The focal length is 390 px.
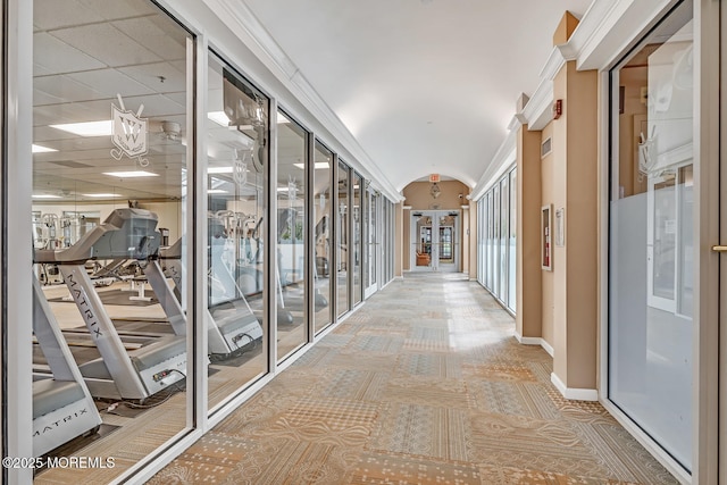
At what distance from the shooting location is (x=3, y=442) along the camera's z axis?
149cm

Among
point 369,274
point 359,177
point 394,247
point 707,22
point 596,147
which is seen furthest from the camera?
point 394,247

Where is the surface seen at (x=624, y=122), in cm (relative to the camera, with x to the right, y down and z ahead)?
(189, -87, 285)

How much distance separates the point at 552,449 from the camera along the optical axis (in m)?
2.45

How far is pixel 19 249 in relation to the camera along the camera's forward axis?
1554 millimetres

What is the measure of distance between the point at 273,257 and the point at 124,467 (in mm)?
1983

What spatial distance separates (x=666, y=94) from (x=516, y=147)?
10.3ft

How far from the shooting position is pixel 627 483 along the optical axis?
210 centimetres

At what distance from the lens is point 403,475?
7.13ft

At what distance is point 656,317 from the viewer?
97.0 inches

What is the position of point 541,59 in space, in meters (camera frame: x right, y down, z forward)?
(1.84, -1.89, 4.07)

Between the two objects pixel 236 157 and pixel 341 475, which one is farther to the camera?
pixel 236 157

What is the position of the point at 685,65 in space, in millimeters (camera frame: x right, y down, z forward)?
(1767, -972, 2160)

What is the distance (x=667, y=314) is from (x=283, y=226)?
11.4ft

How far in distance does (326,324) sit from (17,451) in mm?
4412

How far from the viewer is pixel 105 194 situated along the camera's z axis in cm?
277

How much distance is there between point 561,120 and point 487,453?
2653 mm

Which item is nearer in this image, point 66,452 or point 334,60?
point 66,452

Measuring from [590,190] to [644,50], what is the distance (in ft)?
3.34

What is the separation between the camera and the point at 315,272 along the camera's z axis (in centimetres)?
533

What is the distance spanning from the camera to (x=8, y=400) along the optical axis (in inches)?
59.0

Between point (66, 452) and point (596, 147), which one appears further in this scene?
point (596, 147)

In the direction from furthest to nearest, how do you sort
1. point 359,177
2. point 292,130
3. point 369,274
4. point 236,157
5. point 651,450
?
point 369,274 > point 359,177 > point 292,130 > point 236,157 > point 651,450
